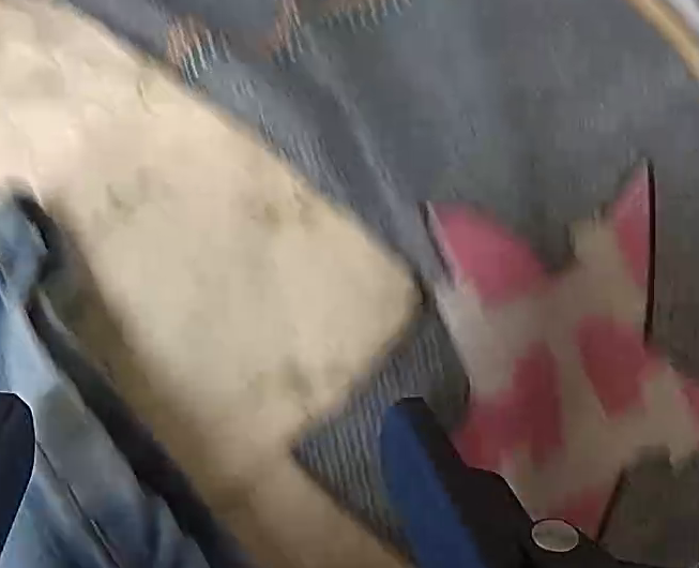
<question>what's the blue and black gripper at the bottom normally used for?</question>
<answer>it's used for grabbing and holding things.</answer>
<question>Work out how far the cream cloth at [188, 270] is from the camera's viewpoint. Reply in plain English.</question>
<answer>I'd say 162 millimetres.</answer>
<question>How far is the cream cloth at [188, 270] from point [101, 476]? Reply in plain English.</question>
<answer>Roughly 56 millimetres.</answer>
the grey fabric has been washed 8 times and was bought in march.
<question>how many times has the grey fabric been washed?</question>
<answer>it has been washed 8 times.</answer>
<question>Camera distance of point [651, 268]? Reply in plain English.</question>
<answer>143 millimetres.</answer>
<question>How far does the camera sit from point [446, 247]? Reply in plain English.</question>
<answer>Somewhere near 151 millimetres.</answer>
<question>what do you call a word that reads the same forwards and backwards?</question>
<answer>it's called a palindrome.</answer>
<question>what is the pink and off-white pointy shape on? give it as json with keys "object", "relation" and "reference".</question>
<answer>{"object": "pink and off-white pointy shape", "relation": "on", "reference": "grey fabric"}</answer>
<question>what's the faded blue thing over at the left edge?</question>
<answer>it looks like a piece of blue denim clothing.</answer>
